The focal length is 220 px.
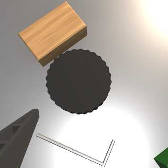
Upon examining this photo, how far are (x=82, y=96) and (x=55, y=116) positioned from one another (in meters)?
0.046

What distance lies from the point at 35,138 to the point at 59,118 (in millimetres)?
30

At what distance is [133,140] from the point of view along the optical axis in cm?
21.7

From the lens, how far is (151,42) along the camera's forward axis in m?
0.235

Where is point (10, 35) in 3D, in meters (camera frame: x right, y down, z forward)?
(-0.080, -0.053, 0.242)

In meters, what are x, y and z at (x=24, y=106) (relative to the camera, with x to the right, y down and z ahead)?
(-0.060, 0.023, 0.227)

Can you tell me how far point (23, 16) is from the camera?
24.6cm

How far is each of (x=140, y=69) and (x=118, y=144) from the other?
82mm

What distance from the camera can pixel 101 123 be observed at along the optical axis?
22.1 centimetres

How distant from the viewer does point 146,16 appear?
24.1cm

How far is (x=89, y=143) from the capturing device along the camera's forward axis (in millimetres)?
218

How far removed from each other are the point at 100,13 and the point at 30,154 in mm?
167

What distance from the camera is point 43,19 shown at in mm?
216

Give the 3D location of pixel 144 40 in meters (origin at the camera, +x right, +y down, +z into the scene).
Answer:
(0.067, -0.048, 0.236)

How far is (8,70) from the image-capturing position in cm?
23.5

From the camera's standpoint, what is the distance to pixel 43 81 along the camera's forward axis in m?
0.231
